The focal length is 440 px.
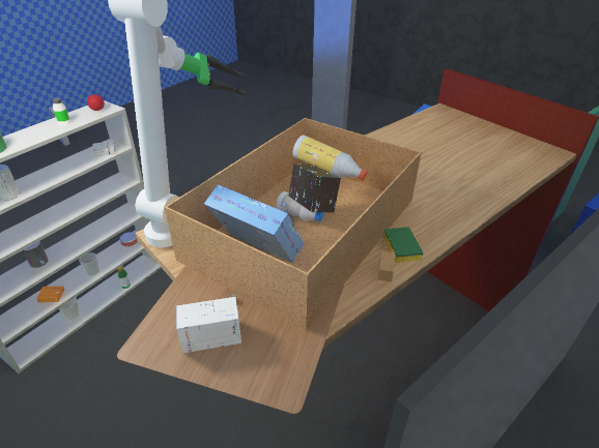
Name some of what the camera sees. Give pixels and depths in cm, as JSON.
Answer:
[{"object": "box", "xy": [314, 187], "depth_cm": 113.2}, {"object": "bottle", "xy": [296, 208], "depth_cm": 124.4}, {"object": "sponge", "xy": [402, 244], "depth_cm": 115.8}]

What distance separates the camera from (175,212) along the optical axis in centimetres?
102.1

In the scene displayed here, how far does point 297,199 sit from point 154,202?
0.373 meters

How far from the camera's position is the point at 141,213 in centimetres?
114.1

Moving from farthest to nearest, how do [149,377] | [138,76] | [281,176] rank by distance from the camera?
[149,377] > [281,176] > [138,76]

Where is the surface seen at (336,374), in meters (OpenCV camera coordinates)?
(0.163, 0.664, 1.952)

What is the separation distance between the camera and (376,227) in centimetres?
114.3

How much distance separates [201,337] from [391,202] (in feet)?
1.959

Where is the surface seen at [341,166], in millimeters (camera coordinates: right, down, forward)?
(114, -157, 1192)

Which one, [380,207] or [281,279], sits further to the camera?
[380,207]

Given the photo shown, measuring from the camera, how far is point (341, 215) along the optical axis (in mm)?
1293

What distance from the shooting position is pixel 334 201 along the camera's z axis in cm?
116.6

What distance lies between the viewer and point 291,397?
0.843 m

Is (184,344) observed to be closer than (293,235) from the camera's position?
Yes

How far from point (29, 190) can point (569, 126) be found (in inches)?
80.79

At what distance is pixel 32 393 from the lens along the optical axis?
1874 millimetres

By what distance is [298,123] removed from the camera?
55.26 inches

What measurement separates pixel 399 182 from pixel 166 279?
5.341 ft
